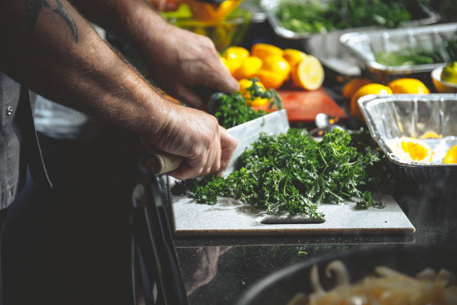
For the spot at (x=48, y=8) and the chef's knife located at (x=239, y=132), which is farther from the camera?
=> the chef's knife located at (x=239, y=132)
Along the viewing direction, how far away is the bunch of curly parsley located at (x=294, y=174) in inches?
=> 31.1 inches
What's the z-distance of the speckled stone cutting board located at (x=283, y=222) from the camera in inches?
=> 30.1 inches
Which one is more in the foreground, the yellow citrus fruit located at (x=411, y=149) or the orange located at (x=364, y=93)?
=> the yellow citrus fruit
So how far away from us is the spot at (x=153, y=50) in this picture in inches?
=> 37.4 inches
